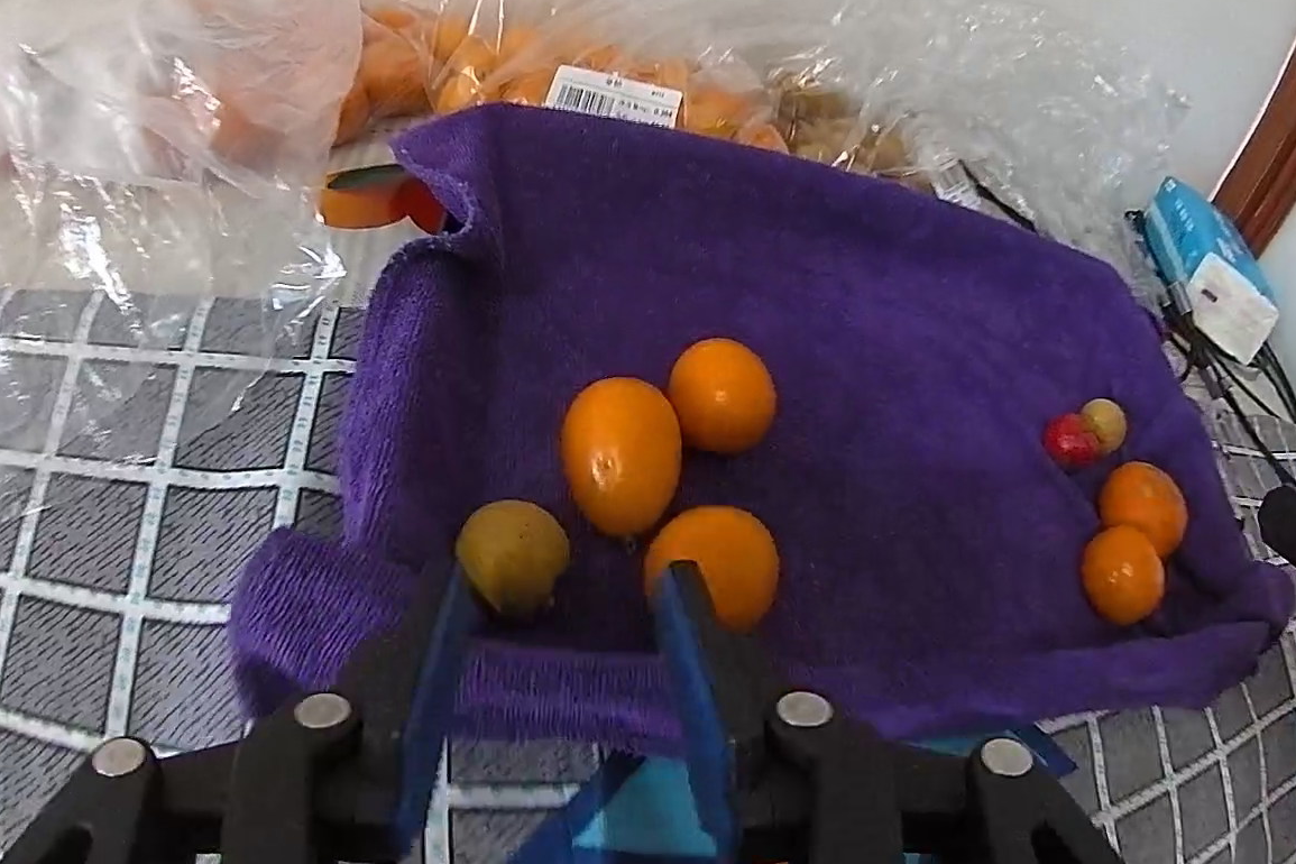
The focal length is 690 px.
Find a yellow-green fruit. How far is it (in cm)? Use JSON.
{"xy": [511, 553], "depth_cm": 15.0}
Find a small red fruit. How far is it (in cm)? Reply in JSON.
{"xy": [1069, 441], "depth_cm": 21.5}
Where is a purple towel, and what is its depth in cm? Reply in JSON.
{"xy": [797, 297], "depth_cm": 25.3}
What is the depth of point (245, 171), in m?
0.199
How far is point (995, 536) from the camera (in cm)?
19.8
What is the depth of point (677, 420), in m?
0.179
